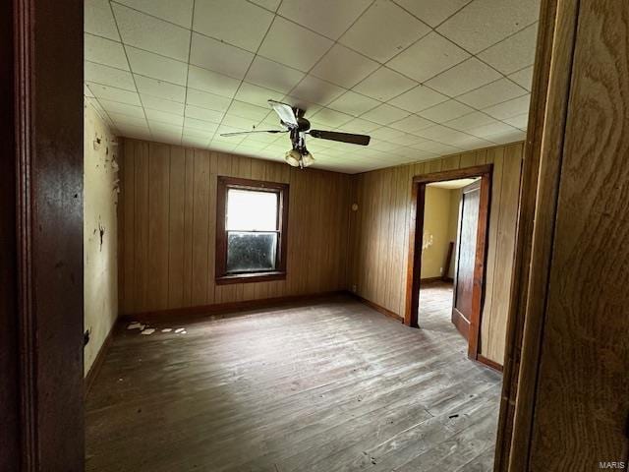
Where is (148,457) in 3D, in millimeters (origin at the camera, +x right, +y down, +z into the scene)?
(-995, 1331, 1561)

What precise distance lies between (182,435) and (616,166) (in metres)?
2.40

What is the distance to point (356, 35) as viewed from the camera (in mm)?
1322

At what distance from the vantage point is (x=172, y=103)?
7.24ft

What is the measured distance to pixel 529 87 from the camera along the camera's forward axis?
5.49 feet

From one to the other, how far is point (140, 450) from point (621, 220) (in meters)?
2.41

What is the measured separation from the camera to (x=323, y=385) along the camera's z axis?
2.31m

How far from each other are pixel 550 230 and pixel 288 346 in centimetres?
287

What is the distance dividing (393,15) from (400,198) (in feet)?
10.1

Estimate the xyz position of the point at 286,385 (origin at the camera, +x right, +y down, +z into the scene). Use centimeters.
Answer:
(-25, 132, 229)

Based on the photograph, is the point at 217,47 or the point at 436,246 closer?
the point at 217,47

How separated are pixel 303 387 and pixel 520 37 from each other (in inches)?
108

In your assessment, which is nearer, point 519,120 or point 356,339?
point 519,120

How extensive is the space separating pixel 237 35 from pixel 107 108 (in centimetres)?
178

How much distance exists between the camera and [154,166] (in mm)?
3434

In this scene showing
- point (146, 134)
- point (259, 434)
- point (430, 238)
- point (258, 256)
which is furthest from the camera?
point (430, 238)

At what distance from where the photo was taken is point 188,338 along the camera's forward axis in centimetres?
307

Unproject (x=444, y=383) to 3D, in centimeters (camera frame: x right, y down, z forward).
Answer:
(122, 139, 243)

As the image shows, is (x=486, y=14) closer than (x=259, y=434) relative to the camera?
Yes

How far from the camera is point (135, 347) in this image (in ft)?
9.18

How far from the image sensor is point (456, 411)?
2.07m

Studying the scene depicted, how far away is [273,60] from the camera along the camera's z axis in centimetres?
155

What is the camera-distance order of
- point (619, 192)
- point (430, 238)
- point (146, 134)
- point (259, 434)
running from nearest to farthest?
point (619, 192)
point (259, 434)
point (146, 134)
point (430, 238)
